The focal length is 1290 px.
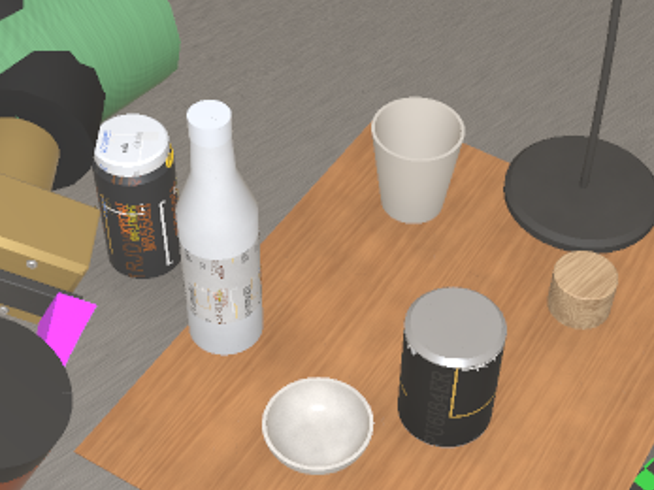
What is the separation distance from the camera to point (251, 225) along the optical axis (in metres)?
0.948

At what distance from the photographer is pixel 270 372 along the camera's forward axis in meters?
1.027

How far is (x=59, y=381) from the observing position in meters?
0.496

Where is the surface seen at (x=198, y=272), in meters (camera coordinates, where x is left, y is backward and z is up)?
(0.095, -0.969, -0.020)

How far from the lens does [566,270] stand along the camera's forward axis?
1.048 metres

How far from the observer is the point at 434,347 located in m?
0.906

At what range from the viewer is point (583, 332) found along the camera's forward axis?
3.465 ft

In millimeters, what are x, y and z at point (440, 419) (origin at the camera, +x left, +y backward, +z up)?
(-84, -949, -129)

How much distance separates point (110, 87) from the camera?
690 millimetres

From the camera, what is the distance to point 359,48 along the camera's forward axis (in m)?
1.299
